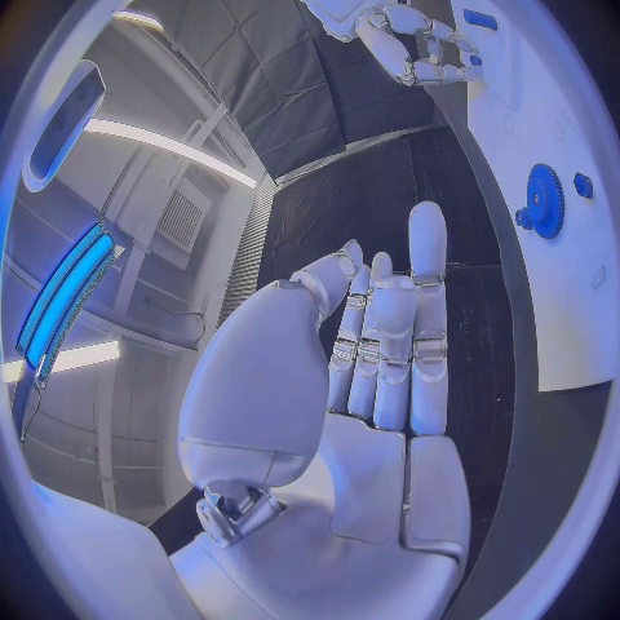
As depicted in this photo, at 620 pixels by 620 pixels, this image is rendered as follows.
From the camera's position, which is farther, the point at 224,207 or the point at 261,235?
the point at 224,207

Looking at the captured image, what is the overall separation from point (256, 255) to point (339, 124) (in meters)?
0.980

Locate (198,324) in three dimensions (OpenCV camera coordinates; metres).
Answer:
(-1.222, 0.112, 1.640)

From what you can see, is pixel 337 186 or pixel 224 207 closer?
pixel 337 186

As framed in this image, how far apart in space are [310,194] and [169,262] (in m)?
1.673

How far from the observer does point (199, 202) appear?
5.566 feet

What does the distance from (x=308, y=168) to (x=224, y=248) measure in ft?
3.573

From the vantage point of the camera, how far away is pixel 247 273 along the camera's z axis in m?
1.367

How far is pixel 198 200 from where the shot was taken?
1681mm

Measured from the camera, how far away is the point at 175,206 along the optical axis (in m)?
1.450

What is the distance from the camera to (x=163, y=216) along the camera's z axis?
4.463ft

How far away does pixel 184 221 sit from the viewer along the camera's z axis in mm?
1580

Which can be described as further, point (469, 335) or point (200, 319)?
point (200, 319)

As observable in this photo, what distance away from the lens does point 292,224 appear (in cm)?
118.0

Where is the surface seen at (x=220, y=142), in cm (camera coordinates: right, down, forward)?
(-140.8, -207.1, 198.1)

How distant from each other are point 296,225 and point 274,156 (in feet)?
1.580

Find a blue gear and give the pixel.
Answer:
(543, 199)

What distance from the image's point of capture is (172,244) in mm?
1538
